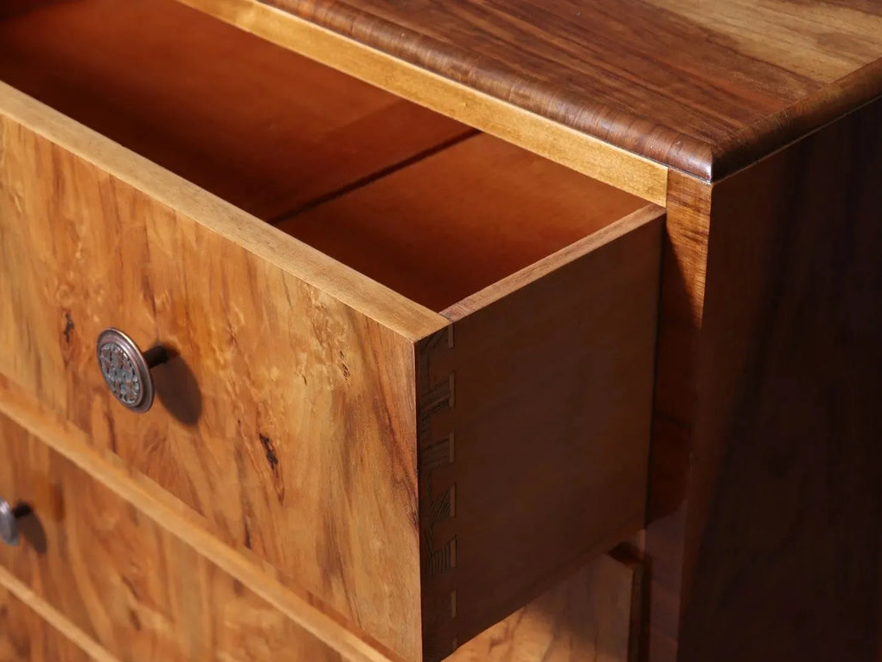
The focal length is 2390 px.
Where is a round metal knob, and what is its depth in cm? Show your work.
Pixel: (129, 369)
Edge pixels: (109, 329), (147, 411)
Apparent span = sqrt((147 - 109)**2 + (411 - 329)**2) = 90 px
Physical span ~ 3.8 cm
Distance = focal length * physical span / apparent span = 2390 * 3.8 / 90 = 100.9 cm
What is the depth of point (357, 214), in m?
1.048
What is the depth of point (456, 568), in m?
0.906
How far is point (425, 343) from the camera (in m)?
0.849
